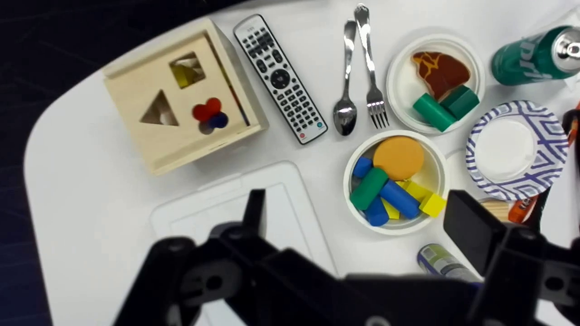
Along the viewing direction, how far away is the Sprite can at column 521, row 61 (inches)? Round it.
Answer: 17 in or so.
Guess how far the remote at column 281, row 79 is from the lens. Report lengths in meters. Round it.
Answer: The remote at column 281, row 79 sits about 0.50 m away.
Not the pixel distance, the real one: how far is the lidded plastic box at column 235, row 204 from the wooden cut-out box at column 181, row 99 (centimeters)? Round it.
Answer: 14 cm or so.
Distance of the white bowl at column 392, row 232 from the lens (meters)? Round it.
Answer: The depth is 0.52 m.
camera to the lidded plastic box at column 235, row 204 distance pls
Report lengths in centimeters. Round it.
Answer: Depth: 40 cm.
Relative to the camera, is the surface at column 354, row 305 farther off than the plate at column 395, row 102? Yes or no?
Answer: No
